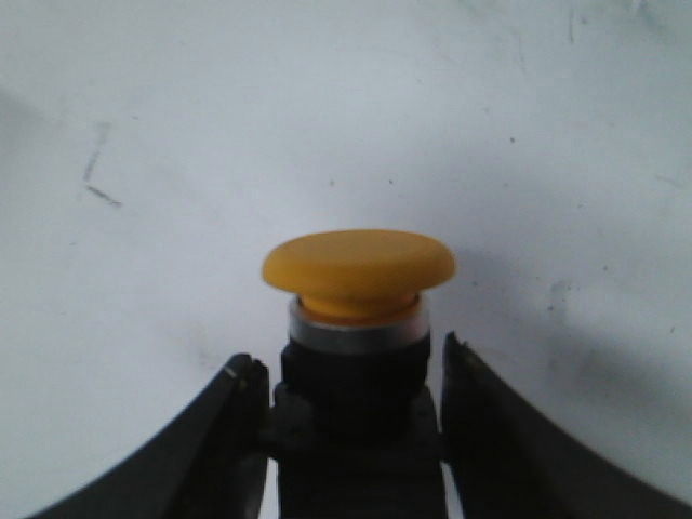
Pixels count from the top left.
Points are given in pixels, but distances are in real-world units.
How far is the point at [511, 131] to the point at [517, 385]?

0.092 m

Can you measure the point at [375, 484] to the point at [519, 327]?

0.111 m

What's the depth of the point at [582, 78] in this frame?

0.188 m

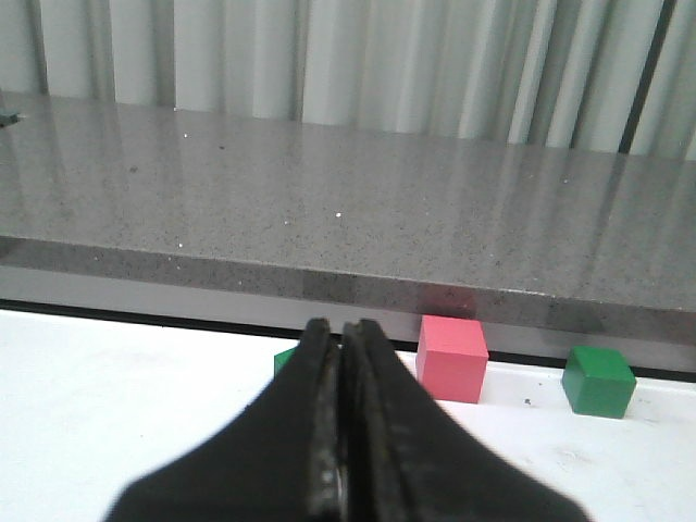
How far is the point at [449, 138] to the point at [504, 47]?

0.204 m

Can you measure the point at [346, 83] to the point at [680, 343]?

0.784 m

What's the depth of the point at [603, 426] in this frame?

0.523 m

